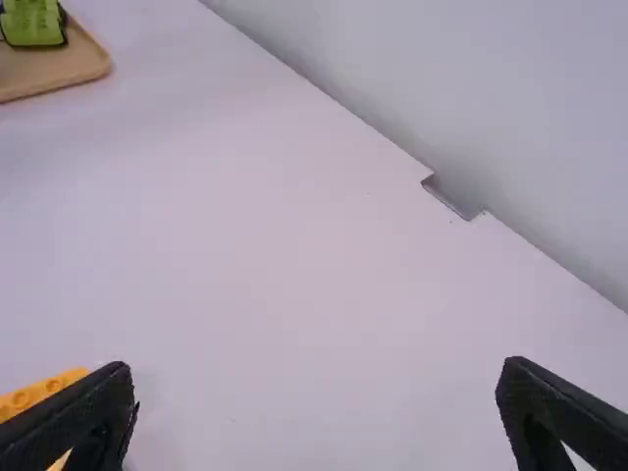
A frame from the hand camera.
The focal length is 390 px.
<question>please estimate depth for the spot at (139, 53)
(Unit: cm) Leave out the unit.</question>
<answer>48.3</answer>
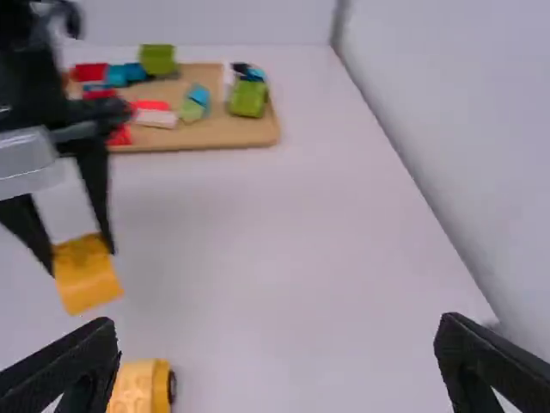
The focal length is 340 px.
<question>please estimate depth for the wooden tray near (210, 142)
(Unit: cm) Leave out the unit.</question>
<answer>53.2</answer>
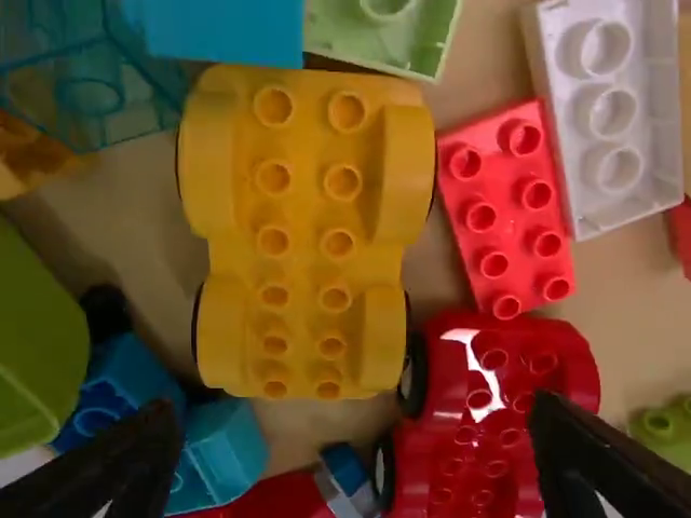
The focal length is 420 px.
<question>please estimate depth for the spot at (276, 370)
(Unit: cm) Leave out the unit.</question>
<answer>12.3</answer>
